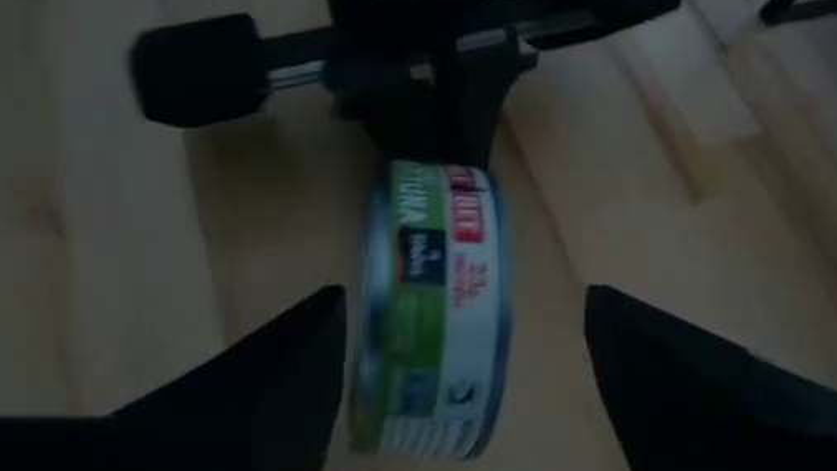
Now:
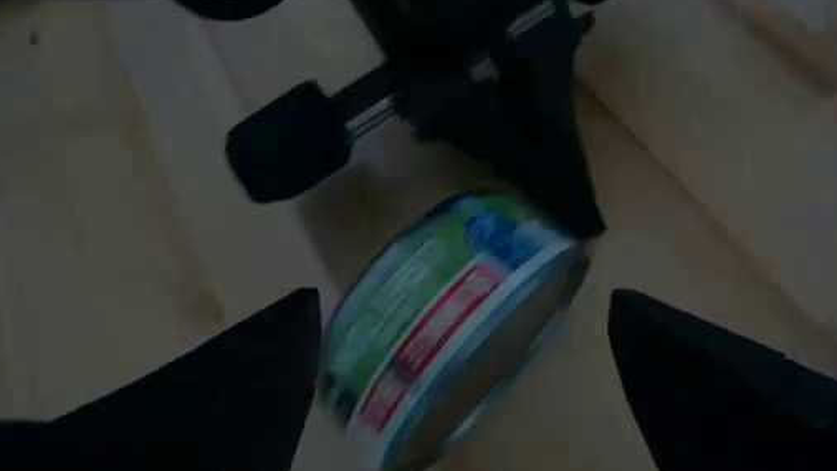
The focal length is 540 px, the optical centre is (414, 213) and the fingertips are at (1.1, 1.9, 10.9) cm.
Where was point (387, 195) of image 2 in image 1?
[286, 161]
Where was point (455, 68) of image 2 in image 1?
[396, 58]
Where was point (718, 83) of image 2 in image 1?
[615, 160]
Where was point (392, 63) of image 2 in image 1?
[337, 30]
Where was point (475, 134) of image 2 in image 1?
[396, 127]
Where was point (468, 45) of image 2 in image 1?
[416, 42]
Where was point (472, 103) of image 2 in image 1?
[400, 97]
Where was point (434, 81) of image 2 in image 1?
[370, 63]
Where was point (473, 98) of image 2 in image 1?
[403, 93]
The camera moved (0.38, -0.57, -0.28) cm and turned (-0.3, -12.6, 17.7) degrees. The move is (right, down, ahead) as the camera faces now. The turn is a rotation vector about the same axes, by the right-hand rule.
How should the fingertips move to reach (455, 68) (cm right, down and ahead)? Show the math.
Match in image 1: (396, 58)
Lens distortion: small
Corrected for the turn = (396, 58) rotated by (0.3, 12.6, -17.7) degrees = (466, 48)
Shift in y = 48 - 68 = -20 px
Pixels from centre = 48 - 213 = -165 px
Depth = (focal length × move down - pixels from centre × move ahead) / shift = (540 × (-0.57) - (-165) × (-0.28)) / (-20) = (-307.8 - 46.2) / (-20) = -354 / (-20) = 17.7 cm
Right of the camera = (x - centre x) × depth / focal length = (455 - 414) × 17.7 / 540 = 1.3 cm
Down from the camera = (y - centre y) × depth / focal length = (68 - 213) × 17.7 / 540 = -4.8 cm
Offset = (right, down, depth) - fingertips = (1.3, -4.8, 17.7) - (1.1, 1.9, 10.9) = (0.2, -6.7, 6.8) cm
Between the fingers? no
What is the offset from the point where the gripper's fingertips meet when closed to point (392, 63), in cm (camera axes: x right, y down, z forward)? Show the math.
Match in image 1: (337, 30)
Lens distortion: small
Corrected for the turn = (337, 30) rotated by (0.3, 12.6, -17.7) degrees = (403, 44)
Shift in y = 44 - 63 = -19 px
Pixels from centre = 44 - 213 = -169 px
Depth = (focal length × move down - pixels from centre × move ahead) / shift = (540 × (-0.57) - (-169) × (-0.28)) / (-19) = (-307.8 - 47.32) / (-19) = -355.12 / (-19) = 18.7 cm
Right of the camera = (x - centre x) × depth / focal length = (392 - 414) × 18.7 / 540 = -0.8 cm
Down from the camera = (y - centre y) × depth / focal length = (63 - 213) × 18.7 / 540 = -5.2 cm
Offset = (right, down, depth) - fingertips = (-0.8, -5.2, 18.7) - (1.1, 1.9, 10.9) = (-1.9, -7.1, 7.8) cm
Between the fingers? no
